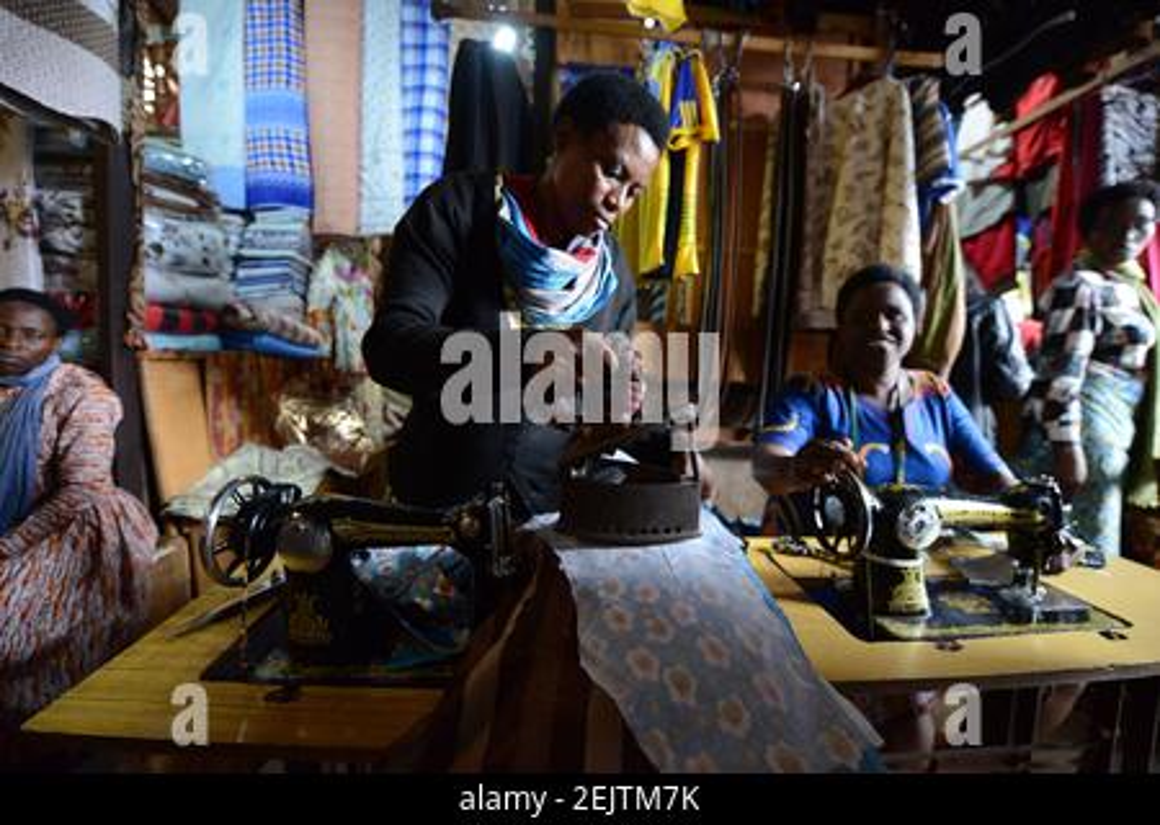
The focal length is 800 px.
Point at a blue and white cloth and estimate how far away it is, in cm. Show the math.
Pixel: (707, 661)
Opposite edges: (545, 532), (877, 769)
Size in the image = √((877 - 545)² + (769 - 532)²) = 408 px
True size ≈ 53.1 cm
Depth = focal length × true size / size in the image = 800 × 53.1 / 408 = 104.1 cm
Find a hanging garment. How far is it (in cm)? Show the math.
Pixel: (870, 186)
Opposite edges: (831, 323), (882, 78)
Size in the image = √((882 - 831)² + (323 - 78)²) = 250 px
True size ≈ 84.7 cm
Depth = focal length × true size / size in the image = 800 × 84.7 / 250 = 271.0 cm
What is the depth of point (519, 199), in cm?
161.4
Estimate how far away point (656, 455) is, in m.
1.38
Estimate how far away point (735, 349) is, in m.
2.91
